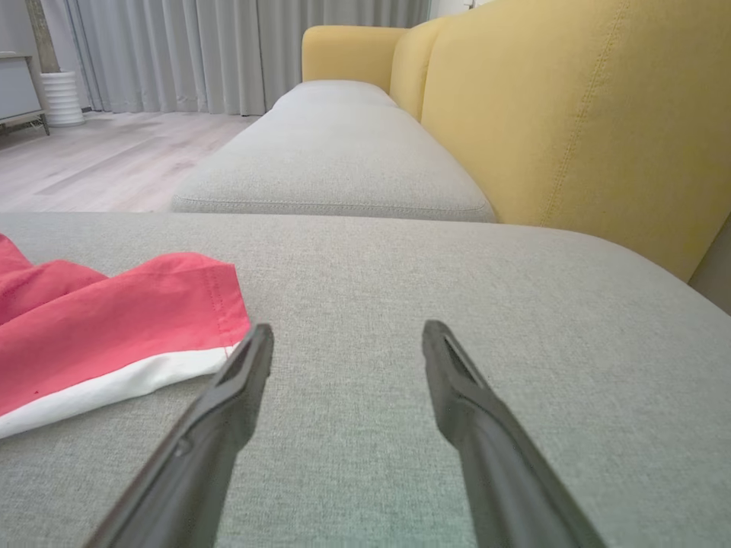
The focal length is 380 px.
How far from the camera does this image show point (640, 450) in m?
0.19

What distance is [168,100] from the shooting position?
3407 mm

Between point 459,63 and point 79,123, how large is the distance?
310.8 cm

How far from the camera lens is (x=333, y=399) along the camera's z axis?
195 millimetres

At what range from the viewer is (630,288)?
1.108ft

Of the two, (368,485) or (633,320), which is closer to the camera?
(368,485)

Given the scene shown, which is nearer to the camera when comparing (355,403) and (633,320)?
(355,403)

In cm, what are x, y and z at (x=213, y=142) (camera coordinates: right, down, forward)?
(-99.1, -85.5, 245.6)

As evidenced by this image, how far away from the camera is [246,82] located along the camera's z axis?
3361mm

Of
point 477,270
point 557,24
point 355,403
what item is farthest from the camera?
point 557,24

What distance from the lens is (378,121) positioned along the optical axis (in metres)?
1.12

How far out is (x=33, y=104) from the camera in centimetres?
233.0

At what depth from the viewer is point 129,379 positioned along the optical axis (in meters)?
0.18

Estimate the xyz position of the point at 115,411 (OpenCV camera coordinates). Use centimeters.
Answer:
(-12.6, 6.9, 17.5)

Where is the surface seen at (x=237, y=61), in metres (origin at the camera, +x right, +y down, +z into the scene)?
(-1.094, -1.819, 3.272)

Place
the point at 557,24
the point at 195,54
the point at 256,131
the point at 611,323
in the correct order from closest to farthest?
the point at 611,323
the point at 557,24
the point at 256,131
the point at 195,54

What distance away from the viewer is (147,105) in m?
3.41

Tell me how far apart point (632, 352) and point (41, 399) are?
348 mm

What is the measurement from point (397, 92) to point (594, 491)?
2163 millimetres

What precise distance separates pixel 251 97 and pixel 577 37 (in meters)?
3.42

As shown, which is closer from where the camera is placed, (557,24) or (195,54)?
(557,24)

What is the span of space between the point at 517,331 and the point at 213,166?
607 mm

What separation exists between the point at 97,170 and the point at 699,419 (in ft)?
7.53
